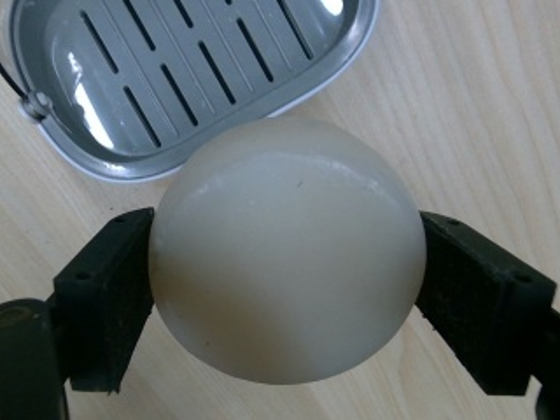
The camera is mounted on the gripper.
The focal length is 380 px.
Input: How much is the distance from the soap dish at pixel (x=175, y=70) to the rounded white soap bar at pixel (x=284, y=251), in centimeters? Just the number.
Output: 11.9
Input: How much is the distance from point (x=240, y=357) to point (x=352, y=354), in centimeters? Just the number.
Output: 2.5
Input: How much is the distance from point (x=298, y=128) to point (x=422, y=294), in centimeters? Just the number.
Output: 5.1
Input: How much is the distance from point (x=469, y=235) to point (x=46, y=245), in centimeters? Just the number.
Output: 19.1
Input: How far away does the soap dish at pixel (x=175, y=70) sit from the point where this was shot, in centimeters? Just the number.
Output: 16.4
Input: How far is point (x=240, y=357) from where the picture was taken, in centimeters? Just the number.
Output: 8.7
